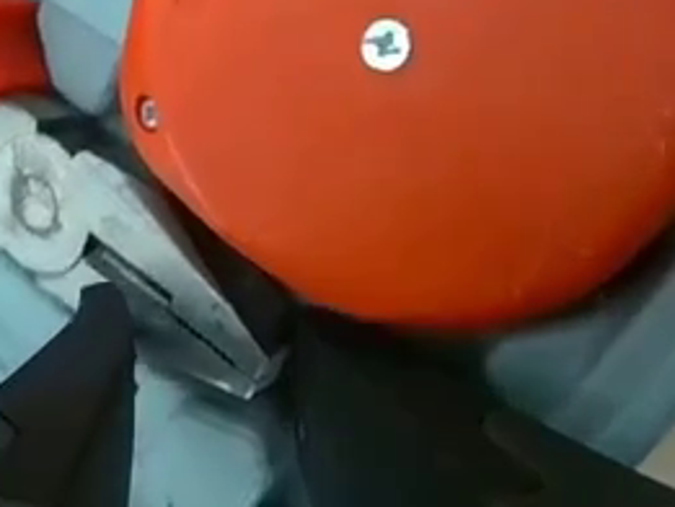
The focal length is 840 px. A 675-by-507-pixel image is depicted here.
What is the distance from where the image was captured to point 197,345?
0.099 m

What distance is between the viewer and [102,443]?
2.80 inches

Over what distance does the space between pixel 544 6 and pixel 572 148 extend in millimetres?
12

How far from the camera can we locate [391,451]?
0.079 m

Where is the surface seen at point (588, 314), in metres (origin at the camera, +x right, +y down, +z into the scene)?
(0.023, 0.006, 0.088)

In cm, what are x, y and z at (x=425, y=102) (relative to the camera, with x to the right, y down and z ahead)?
(0.7, -1.4, 7.8)

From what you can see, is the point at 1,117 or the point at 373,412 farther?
the point at 1,117

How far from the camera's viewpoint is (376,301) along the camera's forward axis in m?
0.086

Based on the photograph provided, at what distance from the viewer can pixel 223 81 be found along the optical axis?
0.272 ft

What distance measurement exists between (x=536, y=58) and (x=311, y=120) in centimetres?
2.0

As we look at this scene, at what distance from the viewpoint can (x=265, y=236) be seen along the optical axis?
0.286ft

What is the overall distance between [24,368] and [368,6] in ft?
0.153

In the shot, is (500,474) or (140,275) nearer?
(500,474)

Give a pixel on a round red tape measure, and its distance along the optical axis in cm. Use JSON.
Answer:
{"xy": [459, 19], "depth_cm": 7.5}

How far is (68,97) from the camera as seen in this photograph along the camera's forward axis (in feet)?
0.352

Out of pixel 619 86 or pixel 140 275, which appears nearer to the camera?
pixel 619 86

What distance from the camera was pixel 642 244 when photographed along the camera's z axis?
8.0cm
